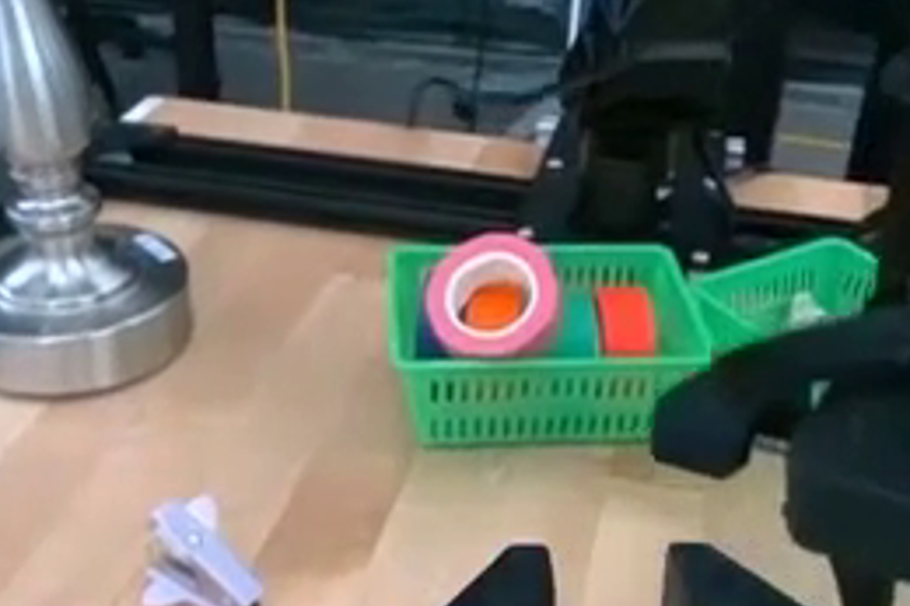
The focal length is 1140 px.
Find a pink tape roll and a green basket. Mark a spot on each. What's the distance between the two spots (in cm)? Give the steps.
Pink tape roll: at (498, 260), depth: about 54.3 cm
Green basket: at (481, 401), depth: about 54.2 cm
Offset in the image plane: about 6.7 cm
Depth offset = 54.3 - 54.2 = 0.1 cm
Distance = sqrt(offset in the image plane^2 + depth offset^2) = sqrt(6.7^2 + 0.1^2) = 6.7 cm
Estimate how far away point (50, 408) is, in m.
0.579
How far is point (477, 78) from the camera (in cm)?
298.6
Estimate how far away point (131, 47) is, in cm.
307.2
